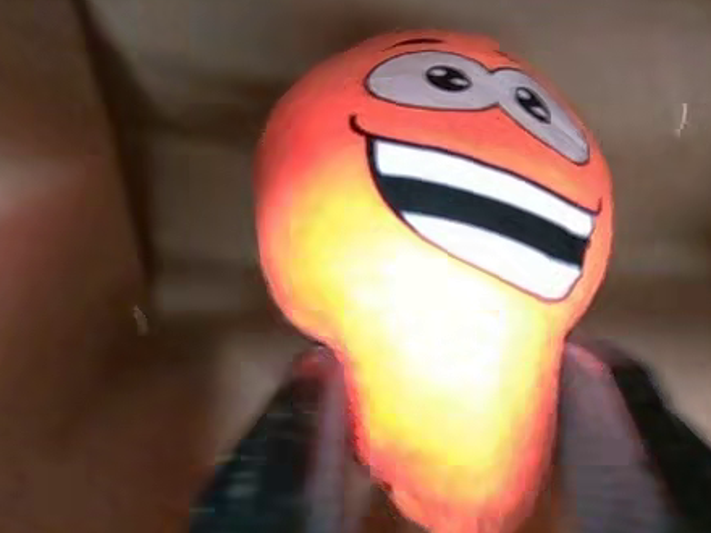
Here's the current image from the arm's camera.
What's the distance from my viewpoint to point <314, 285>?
9.1cm
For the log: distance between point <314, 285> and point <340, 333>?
0.8cm
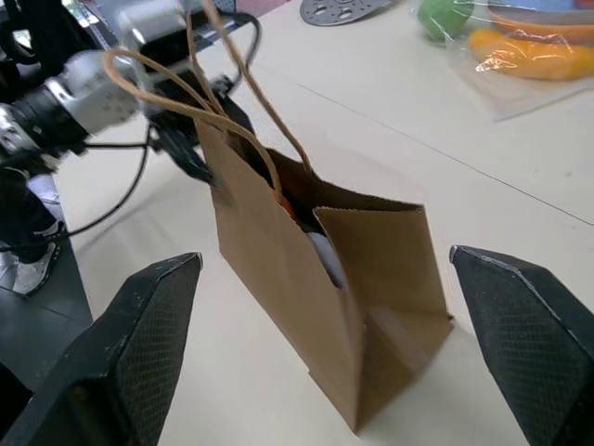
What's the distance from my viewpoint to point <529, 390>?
7.0cm
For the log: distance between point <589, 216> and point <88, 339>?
37.5cm
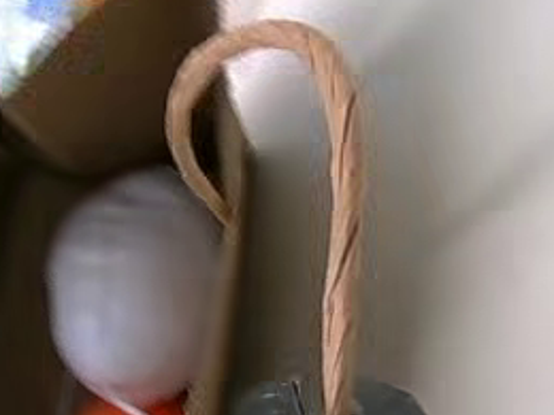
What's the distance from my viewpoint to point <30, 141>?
29.8cm
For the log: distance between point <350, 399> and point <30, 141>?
24.0cm
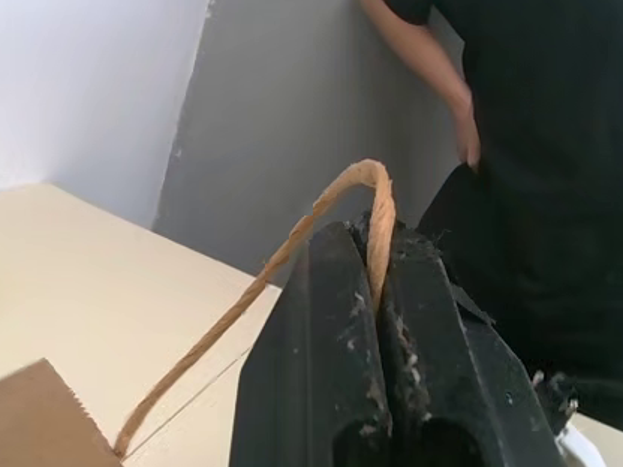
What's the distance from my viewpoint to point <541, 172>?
83.3cm
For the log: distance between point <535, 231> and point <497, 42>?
27.7cm
